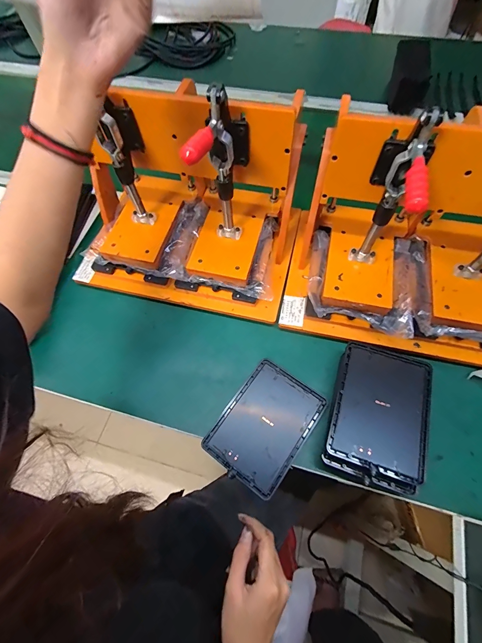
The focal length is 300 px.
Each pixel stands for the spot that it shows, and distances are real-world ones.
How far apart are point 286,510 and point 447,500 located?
0.290m

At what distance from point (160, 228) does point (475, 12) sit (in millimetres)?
1991

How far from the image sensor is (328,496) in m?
1.015

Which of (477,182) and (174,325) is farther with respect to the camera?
(174,325)

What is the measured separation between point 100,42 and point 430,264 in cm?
49.6

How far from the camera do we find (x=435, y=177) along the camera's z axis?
1.214 feet

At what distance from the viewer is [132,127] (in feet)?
1.343

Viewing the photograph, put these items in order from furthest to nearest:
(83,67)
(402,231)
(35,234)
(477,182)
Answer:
(402,231), (477,182), (35,234), (83,67)

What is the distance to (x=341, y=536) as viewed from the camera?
3.131 feet

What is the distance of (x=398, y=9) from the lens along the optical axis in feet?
4.490

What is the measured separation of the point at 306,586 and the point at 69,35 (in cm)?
84.2

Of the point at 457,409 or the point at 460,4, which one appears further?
the point at 460,4

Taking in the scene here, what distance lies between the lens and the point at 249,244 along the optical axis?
1.654 ft

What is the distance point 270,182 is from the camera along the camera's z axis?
43.6 cm

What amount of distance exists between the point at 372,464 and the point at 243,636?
220 mm

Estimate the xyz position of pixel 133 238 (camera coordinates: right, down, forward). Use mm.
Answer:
(-190, -146, 520)

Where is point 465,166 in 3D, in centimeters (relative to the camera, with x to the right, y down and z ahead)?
(26.7, -18.5, 35.2)

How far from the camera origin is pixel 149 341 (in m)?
0.553

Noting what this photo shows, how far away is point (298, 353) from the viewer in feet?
1.612

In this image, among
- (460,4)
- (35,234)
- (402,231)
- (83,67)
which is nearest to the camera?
(83,67)

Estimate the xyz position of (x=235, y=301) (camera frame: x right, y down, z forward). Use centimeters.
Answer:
(-1.0, -3.4, 49.9)

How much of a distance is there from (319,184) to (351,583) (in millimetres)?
1026

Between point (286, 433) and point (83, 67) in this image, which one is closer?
point (83, 67)
